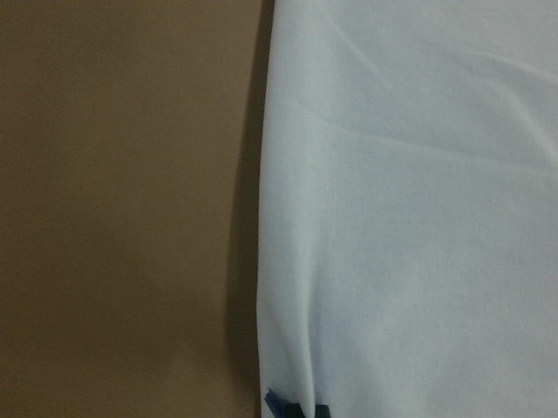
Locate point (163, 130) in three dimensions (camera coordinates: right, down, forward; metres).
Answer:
(-0.047, -0.033, 0.164)

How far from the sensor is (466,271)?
192mm

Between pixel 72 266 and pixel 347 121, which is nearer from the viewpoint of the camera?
pixel 72 266

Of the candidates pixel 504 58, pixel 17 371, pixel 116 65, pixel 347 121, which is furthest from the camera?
pixel 504 58

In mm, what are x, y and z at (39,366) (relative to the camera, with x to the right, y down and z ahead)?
(-85, 55, 144)

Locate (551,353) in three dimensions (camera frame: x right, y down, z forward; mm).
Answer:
(134, 71, 199)

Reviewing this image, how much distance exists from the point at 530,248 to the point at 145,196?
0.185 meters

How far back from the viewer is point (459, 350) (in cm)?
18.6

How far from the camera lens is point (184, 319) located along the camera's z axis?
0.518ft

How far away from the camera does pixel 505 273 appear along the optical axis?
19.7 centimetres

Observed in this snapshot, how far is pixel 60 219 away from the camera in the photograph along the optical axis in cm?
15.1

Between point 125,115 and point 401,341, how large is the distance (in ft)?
0.495

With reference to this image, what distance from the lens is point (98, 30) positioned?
0.162 meters

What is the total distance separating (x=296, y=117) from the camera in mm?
178

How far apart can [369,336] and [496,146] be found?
0.380 feet

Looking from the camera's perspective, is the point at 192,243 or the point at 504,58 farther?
the point at 504,58

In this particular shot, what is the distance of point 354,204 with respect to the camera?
18.1cm

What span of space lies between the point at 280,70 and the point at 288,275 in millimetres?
89

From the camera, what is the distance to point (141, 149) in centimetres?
16.1

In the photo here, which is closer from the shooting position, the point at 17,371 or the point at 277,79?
the point at 17,371

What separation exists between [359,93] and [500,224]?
9.5 cm

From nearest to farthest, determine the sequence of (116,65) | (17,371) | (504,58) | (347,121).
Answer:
(17,371)
(116,65)
(347,121)
(504,58)

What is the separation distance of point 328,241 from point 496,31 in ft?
0.483
